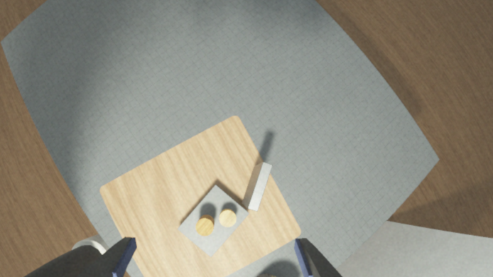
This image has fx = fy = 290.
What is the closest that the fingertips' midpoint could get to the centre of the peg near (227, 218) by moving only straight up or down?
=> 0.029m
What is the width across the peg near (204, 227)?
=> 0.028m
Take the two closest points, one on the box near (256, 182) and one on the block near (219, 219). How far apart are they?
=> 0.005m
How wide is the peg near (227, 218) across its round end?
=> 0.028m
